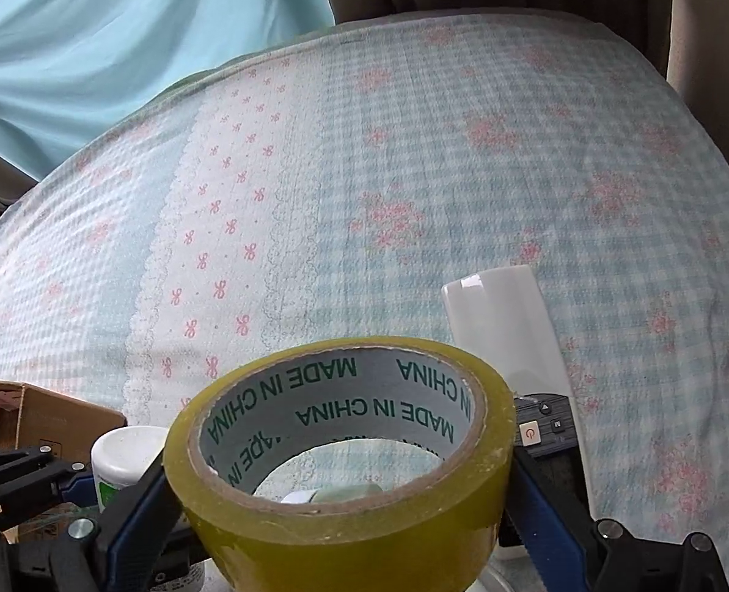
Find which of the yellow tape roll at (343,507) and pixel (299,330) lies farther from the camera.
Pixel (299,330)

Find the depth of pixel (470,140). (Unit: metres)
0.293 m

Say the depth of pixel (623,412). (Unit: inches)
6.9 in

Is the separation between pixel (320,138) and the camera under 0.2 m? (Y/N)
N

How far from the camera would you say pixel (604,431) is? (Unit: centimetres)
17.4 cm

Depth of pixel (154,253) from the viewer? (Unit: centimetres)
33.9 cm

